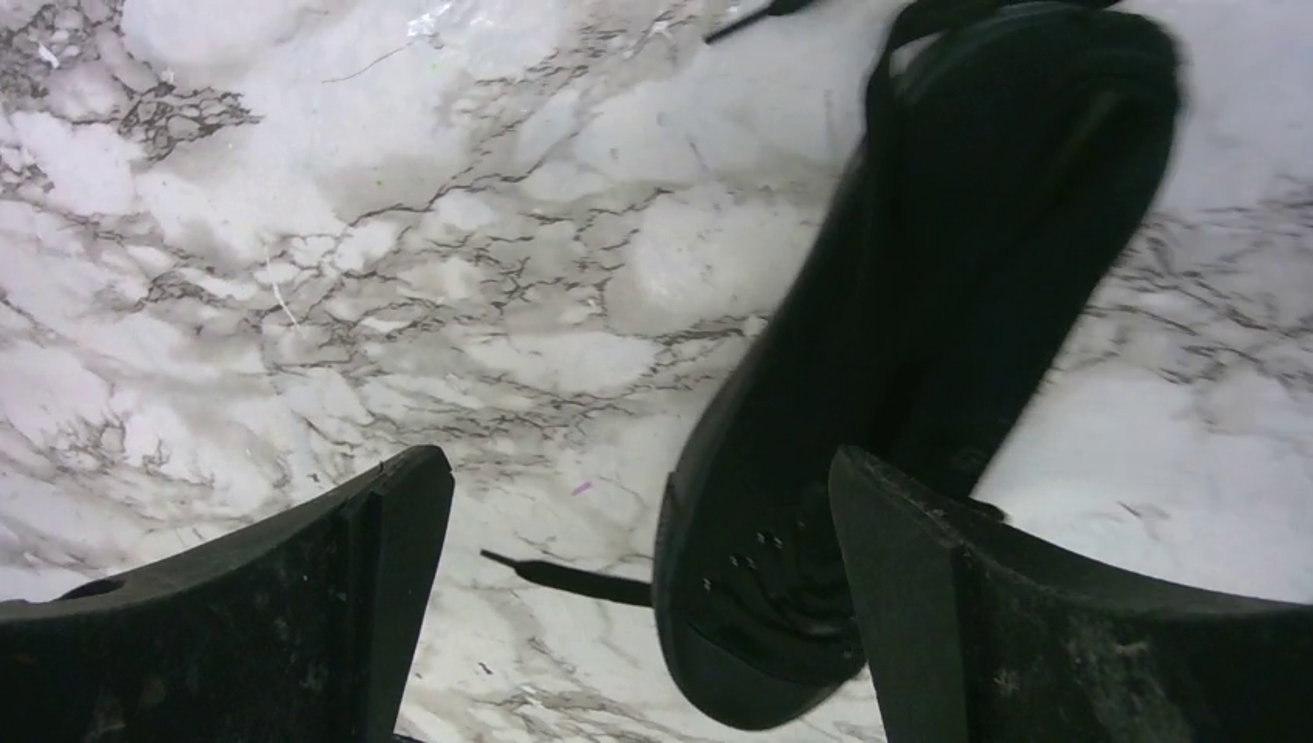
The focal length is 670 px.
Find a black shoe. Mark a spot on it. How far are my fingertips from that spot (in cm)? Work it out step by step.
Where the fingertips would meet: pixel (636, 460), depth: about 14.9 cm
Black shoe: pixel (1005, 177), depth: about 15.2 cm
Forward = object depth - fingertip depth = 15.2 - 14.9 = 0.3 cm
Right of the fingertips: about 8.4 cm
Down from the fingertips: about -6.4 cm
Distance = sqrt(forward^2 + right^2 + down^2) = sqrt(0.3^2 + 8.4^2 + (-6.4)^2) = 10.6 cm
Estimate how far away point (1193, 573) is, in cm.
21.7
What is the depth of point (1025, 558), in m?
0.082
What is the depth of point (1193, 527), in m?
0.209
